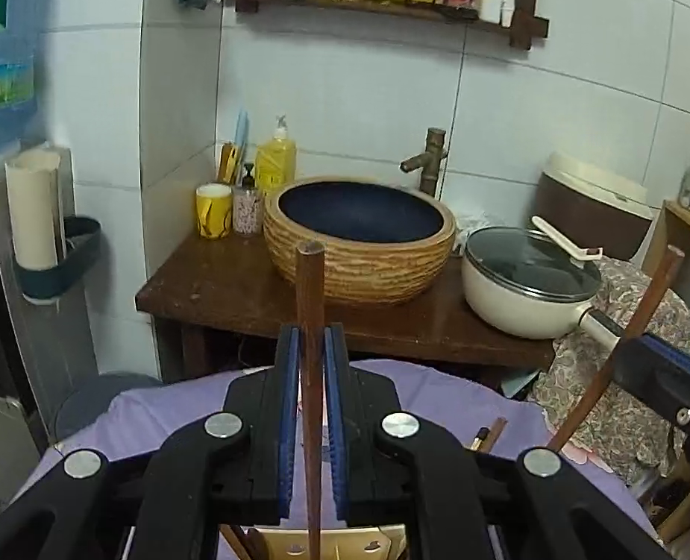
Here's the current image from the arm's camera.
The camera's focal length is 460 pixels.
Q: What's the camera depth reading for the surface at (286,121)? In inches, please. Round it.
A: Maybe 41in.
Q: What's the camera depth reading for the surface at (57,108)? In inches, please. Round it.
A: Maybe 27in.
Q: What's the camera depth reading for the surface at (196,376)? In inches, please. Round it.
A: Maybe 36in.
